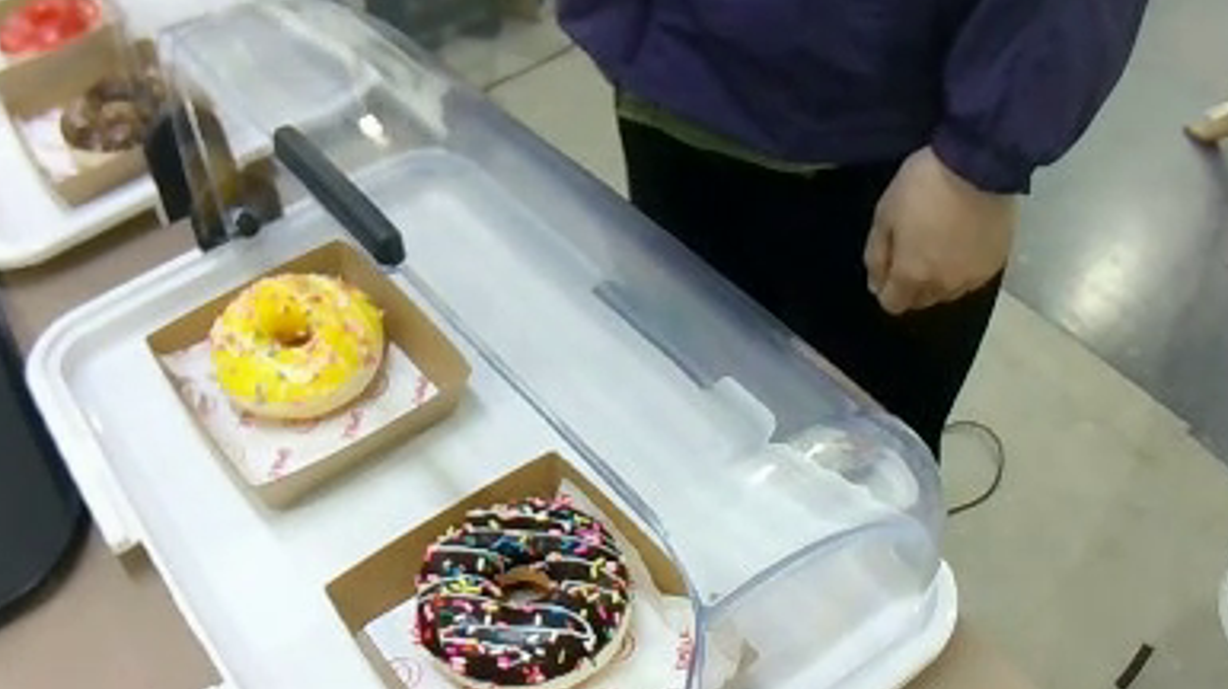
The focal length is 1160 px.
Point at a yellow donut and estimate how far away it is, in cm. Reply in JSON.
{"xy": [298, 342], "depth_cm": 61.1}
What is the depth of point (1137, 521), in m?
1.640
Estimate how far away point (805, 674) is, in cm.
44.3
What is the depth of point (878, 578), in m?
0.423
